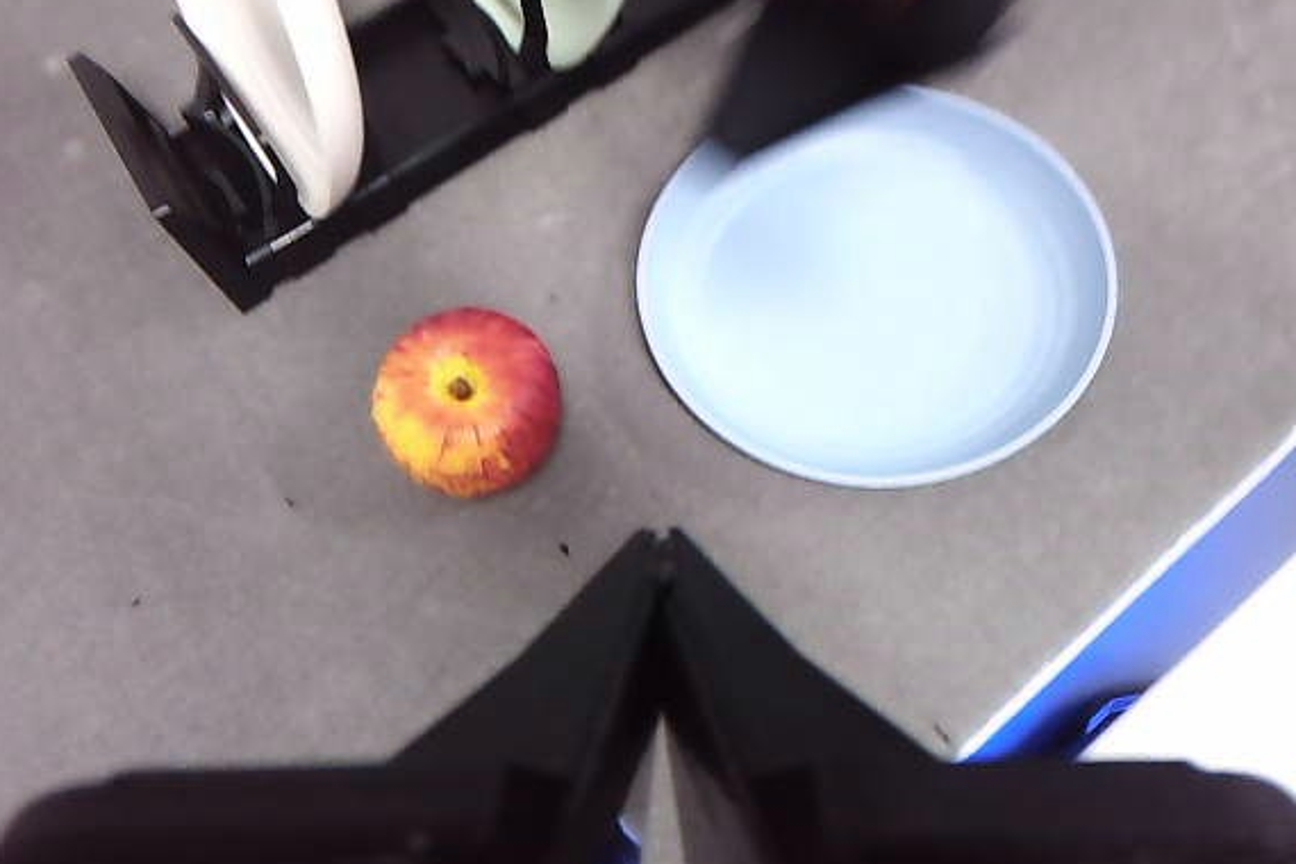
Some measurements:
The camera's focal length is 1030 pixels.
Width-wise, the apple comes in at 8 centimeters.
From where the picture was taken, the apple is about 42 centimeters away.
